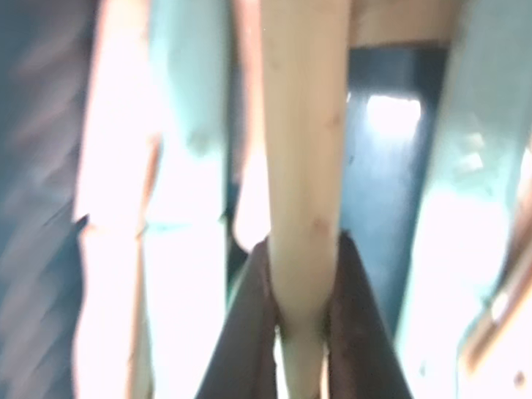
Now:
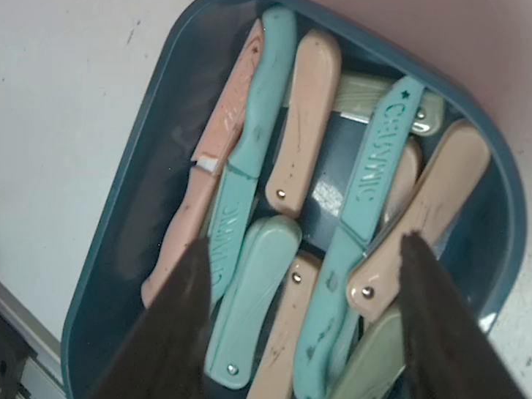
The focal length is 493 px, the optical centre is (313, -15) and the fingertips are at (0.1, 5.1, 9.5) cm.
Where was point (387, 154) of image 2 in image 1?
[510, 108]
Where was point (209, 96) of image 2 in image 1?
[70, 90]
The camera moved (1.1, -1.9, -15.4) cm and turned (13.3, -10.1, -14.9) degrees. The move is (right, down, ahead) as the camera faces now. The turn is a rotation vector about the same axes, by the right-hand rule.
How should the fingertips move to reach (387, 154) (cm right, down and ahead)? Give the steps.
Same point in image 1: (510, 108)
Lens distortion: small
With the camera's turn undone = (510, 108) rotated by (-13.3, 10.1, 14.9) degrees = (584, 329)
Parallax in x = 584 - 387 = 197 px
Pixels from centre = 584 - 313 = 271 px
Depth = (focal length * move right - pixels from centre * move ahead) / parallax = (493 * 1.1 - 271 * (-15.4)) / 197 = (542.3 - (-4173.4)) / 197 = 4715.7 / 197 = 23.9 cm
Right of the camera ~ 3.6 cm
Down from the camera ~ 7.6 cm
From the fingertips = (right, down, depth) - fingertips = (3.6, 7.6, 23.9) - (0.1, 5.1, 9.5) = (3.5, 2.5, 14.4) cm
Would the fingertips close on that exact spot? no
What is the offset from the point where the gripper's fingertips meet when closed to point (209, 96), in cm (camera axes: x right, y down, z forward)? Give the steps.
Same point in image 1: (70, 90)
Lens distortion: small
With the camera's turn undone = (70, 90) rotated by (-13.3, 10.1, 14.9) degrees = (126, 147)
Parallax in x = 126 - 209 = -83 px
Pixels from centre = 126 - 313 = -187 px
Depth = (focal length * move right - pixels from centre * move ahead) / parallax = (493 * 1.1 - (-187) * (-15.4)) / (-83) = (542.3 - 2879.8) / (-83) = -2337.5 / (-83) = 28.2 cm
Right of the camera ~ -6.0 cm
Down from the camera ~ 5.9 cm
From the fingertips = (right, down, depth) - fingertips = (-6.0, 5.9, 28.2) - (0.1, 5.1, 9.5) = (-6.1, 0.8, 18.7) cm
Would the fingertips close on that exact spot? no
